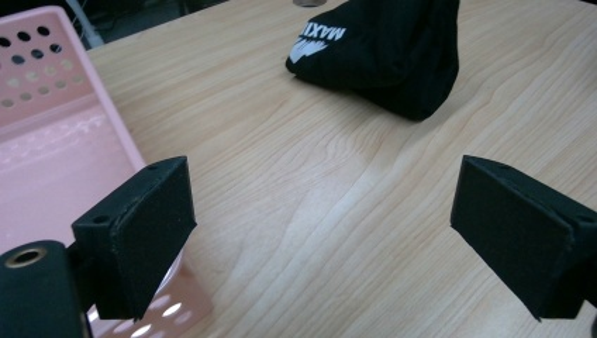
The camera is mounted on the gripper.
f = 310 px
What distance separates point (0, 218) from the camera? Use centimetres. Answer: About 22.4 cm.
What's the 3D distance point (73, 203) to point (0, 218)? Use centimetres. Answer: About 5.1 cm.
does point (372, 28) exceed 10 cm in distance from the camera
(Y/N) Answer: Y.
